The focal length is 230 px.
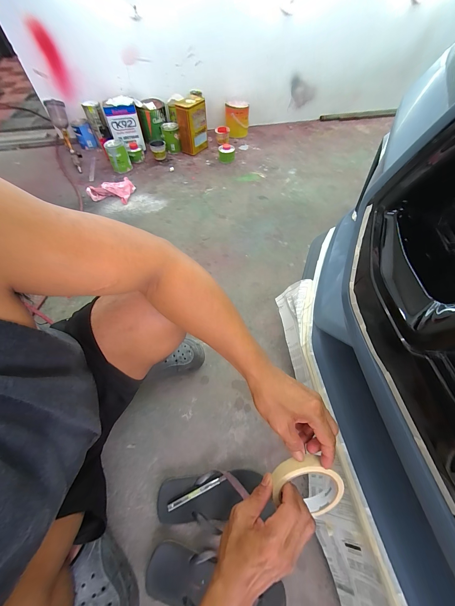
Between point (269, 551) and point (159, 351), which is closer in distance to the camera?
point (269, 551)

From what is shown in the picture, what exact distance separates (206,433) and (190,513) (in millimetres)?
161

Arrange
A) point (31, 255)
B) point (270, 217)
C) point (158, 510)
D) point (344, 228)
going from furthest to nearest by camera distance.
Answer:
point (270, 217)
point (344, 228)
point (158, 510)
point (31, 255)

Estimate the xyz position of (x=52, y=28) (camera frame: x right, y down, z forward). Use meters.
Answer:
(-1.025, -1.611, 1.345)

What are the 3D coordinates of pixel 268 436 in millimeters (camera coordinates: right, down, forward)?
(108, 352, 607)

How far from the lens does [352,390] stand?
0.448m

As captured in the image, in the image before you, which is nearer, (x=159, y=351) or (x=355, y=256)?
(x=355, y=256)

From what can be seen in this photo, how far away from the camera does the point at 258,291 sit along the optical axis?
2.834 feet

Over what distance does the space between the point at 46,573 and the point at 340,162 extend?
177.6cm

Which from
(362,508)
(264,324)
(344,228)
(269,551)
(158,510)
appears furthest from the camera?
(264,324)

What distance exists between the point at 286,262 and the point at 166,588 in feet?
3.105

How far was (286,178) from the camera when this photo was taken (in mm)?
1276

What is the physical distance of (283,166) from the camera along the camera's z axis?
1.321 meters

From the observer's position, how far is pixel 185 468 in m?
0.573

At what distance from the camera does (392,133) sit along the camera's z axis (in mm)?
503

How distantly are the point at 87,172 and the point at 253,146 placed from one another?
3.345ft

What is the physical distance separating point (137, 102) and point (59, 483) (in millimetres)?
1818

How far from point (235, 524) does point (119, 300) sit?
13.95 inches

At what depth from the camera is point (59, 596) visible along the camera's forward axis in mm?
294

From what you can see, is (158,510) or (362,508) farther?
(158,510)

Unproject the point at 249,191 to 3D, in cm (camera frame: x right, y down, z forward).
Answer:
(11.6, -58.7, 120.5)

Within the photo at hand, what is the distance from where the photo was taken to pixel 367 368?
0.328 meters

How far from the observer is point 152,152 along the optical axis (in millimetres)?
1368
